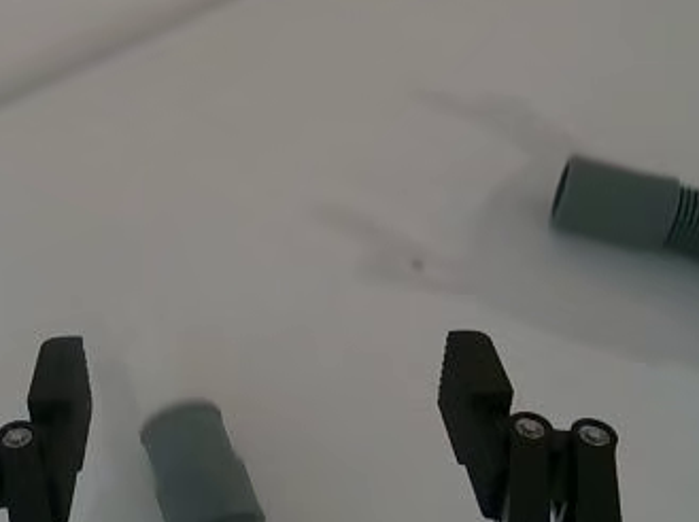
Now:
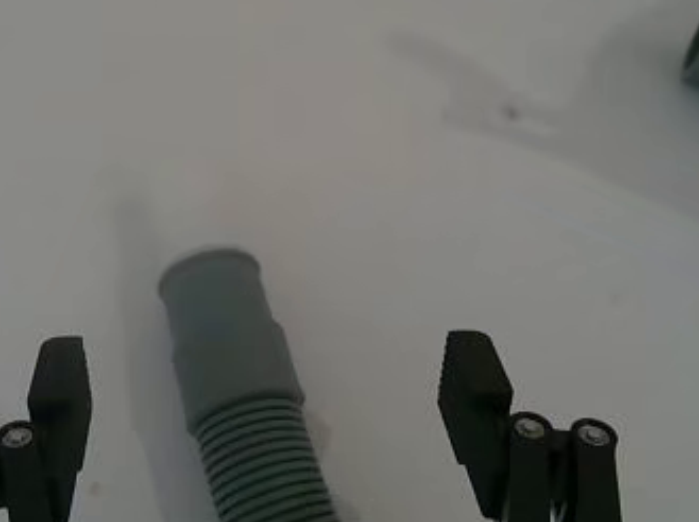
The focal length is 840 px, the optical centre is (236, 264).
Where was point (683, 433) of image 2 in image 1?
out of view
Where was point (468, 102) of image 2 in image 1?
[381, 262]
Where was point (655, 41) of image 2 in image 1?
[528, 196]
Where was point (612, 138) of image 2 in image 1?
[500, 280]
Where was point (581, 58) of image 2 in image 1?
[469, 216]
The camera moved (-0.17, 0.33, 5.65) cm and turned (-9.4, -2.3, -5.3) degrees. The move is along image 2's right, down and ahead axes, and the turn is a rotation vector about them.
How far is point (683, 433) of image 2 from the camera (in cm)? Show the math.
In image 1: out of view, so can't triangulate
Estimated depth ≈ 21.7 cm
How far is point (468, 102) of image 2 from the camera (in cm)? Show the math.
In image 1: (381, 262)
Lens distortion: small
With the camera's turn undone = (381, 262) rotated by (9.4, 2.3, 5.3) degrees = (424, 138)
Shift in x = 424 - 468 = -44 px
Pixels from centre = 424 - 236 = 188 px
Depth = (focal length * move right - pixels from centre * move ahead) / shift = (840 * (-0.17) - 188 * 5.65) / (-44) = (-142.8 - 1062.2) / (-44) = -1205 / (-44) = 27.4 cm
